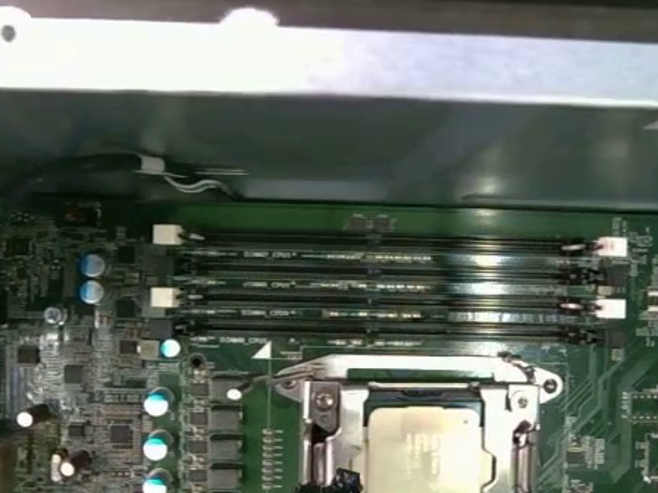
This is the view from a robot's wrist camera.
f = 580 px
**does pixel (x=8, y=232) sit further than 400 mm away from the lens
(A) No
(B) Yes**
(A) No

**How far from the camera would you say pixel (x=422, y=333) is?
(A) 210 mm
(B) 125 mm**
(A) 210 mm

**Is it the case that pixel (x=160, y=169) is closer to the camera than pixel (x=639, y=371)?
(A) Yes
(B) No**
(A) Yes

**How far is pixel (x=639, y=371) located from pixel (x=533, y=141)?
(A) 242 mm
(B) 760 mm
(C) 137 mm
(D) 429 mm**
(C) 137 mm

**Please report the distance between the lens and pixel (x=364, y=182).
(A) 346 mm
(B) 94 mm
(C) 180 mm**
(C) 180 mm

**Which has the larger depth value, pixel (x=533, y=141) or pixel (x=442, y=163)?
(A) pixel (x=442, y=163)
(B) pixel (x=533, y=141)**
(A) pixel (x=442, y=163)

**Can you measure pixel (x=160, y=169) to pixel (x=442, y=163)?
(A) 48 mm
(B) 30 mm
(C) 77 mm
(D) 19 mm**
(C) 77 mm

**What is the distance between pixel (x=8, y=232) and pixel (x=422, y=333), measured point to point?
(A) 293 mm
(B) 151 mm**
(B) 151 mm

